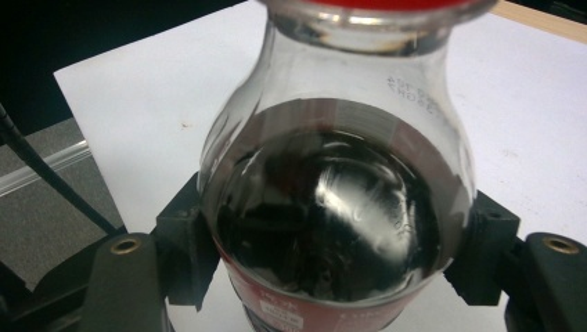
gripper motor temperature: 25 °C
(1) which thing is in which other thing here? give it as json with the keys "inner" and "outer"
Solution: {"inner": "dark liquid", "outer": "clear bottle"}
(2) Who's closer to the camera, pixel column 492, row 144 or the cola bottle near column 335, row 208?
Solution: The cola bottle near column 335, row 208.
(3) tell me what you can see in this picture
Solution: a clear bottle with a red cap and dark liquid inside is between the two black fingers of a gripper, over a white surface.
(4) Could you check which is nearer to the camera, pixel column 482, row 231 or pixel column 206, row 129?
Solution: Pixel column 482, row 231.
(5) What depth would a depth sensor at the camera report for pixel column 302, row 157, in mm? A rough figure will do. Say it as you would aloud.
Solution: Sixty-nine millimetres.
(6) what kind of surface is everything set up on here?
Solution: it's a flat white surface, like a board or a big sheet of paper.
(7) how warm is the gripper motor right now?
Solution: the gripper motor is at 25 °C.
